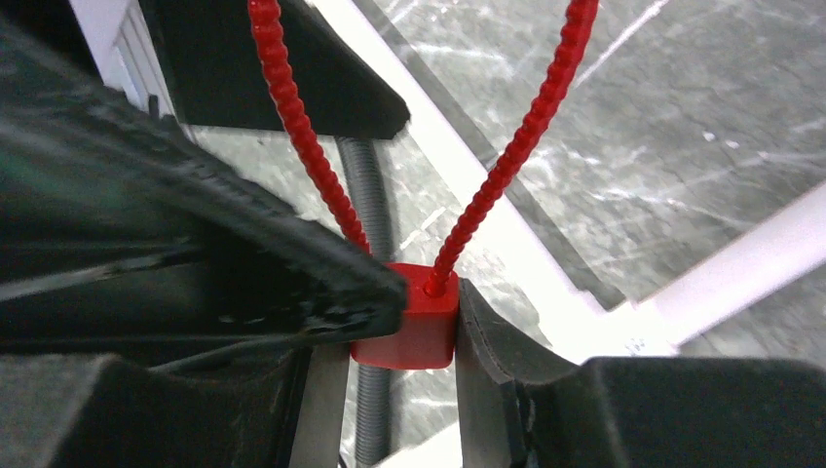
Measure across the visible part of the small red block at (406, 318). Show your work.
True size: about 3.2 cm
Opposite edges: (400, 368), (413, 264)
Size in pixels = sqrt((413 - 400)^2 + (368 - 264)^2) = 105 px
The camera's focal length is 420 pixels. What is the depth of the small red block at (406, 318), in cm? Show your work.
Depth = focal length * true size / size in pixels = 420 * 3.2 / 105 = 12.8 cm
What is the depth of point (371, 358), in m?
0.128
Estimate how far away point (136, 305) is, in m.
0.067
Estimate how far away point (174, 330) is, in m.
0.071
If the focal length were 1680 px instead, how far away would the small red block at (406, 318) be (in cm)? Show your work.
Depth = focal length * true size / size in pixels = 1680 * 3.2 / 105 = 51.2 cm
